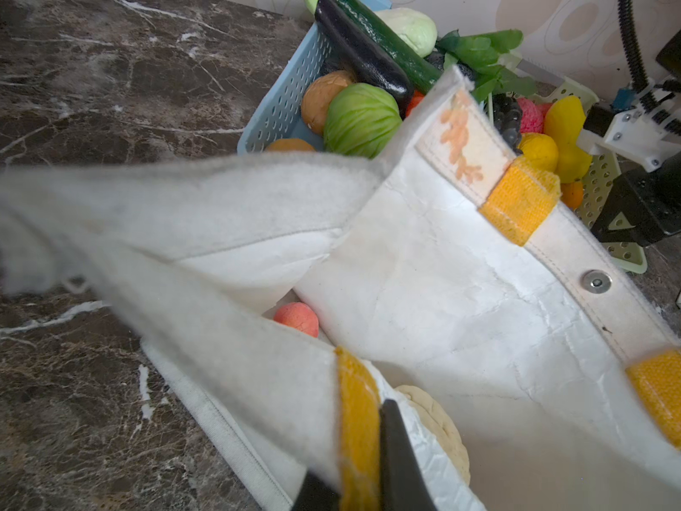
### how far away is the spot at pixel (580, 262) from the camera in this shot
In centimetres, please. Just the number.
16.5

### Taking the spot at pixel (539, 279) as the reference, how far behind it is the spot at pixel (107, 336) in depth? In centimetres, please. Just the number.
6.8

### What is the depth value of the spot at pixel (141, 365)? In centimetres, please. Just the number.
24.4

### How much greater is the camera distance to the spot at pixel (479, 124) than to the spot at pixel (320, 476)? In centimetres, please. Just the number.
6.4

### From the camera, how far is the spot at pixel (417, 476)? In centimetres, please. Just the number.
6.1

